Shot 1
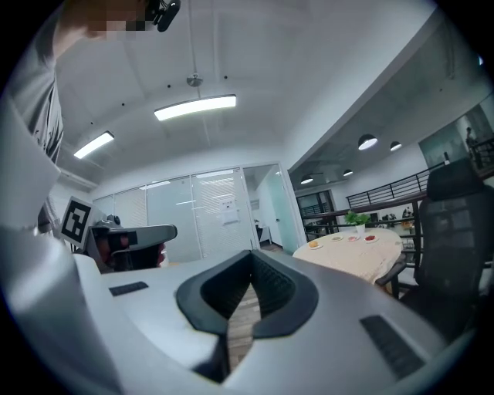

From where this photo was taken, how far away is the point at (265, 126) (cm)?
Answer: 299 cm
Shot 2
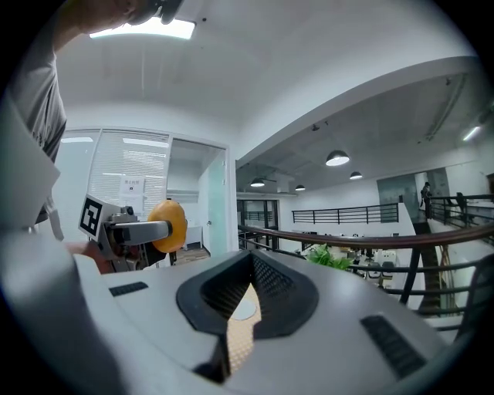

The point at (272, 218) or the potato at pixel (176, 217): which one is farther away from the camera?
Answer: The point at (272, 218)
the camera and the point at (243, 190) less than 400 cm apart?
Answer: No
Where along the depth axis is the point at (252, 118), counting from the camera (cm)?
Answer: 179 cm
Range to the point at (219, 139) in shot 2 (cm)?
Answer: 192 cm
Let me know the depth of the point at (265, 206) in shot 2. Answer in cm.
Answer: 745 cm
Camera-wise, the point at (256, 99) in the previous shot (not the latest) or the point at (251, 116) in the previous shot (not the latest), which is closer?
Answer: The point at (256, 99) in the previous shot (not the latest)
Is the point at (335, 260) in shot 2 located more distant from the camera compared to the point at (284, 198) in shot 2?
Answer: No
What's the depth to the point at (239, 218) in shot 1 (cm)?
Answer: 233 cm
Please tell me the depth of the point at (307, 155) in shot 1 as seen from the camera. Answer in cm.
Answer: 221 cm
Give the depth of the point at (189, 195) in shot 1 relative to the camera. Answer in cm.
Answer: 227 cm
